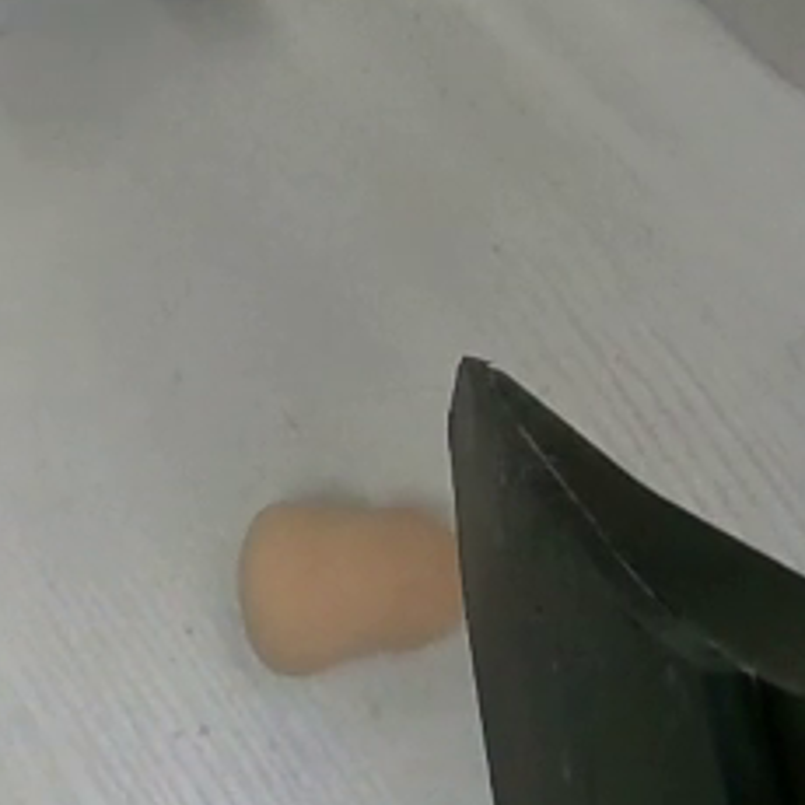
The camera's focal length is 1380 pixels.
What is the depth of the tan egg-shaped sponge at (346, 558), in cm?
30.6
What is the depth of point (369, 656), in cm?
33.1
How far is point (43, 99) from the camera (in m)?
0.386
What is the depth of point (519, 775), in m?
0.114
